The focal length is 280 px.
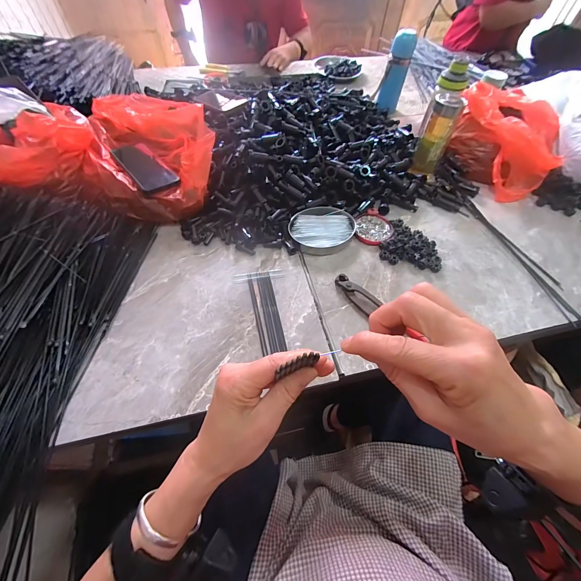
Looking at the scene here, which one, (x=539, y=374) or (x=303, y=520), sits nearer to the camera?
(x=303, y=520)

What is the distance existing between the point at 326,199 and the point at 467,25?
1.184 meters

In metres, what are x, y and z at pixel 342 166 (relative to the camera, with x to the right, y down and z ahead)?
(0.116, -0.276, 0.624)

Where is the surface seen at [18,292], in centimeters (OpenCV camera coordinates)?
(-38.5, 0.3, 39.8)

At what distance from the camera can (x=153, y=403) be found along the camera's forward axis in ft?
1.291

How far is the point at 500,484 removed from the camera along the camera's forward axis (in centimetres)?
24.9

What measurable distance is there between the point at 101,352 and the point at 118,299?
94 millimetres

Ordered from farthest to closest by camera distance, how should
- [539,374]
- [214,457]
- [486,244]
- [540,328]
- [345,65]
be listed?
[345,65] > [539,374] > [486,244] > [540,328] > [214,457]

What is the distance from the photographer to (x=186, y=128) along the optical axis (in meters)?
0.590

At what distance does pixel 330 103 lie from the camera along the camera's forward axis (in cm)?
80.5

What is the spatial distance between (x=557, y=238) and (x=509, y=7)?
1011 millimetres

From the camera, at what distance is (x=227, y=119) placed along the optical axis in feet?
2.101

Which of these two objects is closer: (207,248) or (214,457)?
(214,457)

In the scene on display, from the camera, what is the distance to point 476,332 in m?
0.174

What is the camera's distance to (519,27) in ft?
3.406

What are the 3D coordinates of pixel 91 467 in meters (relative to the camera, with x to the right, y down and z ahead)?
(-0.610, 0.543, 0.862)

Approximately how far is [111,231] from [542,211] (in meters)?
0.911

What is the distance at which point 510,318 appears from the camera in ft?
1.600

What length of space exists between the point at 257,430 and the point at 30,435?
12.87 inches

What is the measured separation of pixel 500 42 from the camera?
1094mm

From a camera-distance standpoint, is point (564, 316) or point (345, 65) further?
point (345, 65)

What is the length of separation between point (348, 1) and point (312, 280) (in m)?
1.874

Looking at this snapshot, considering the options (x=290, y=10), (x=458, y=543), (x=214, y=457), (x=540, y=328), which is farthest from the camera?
(x=290, y=10)
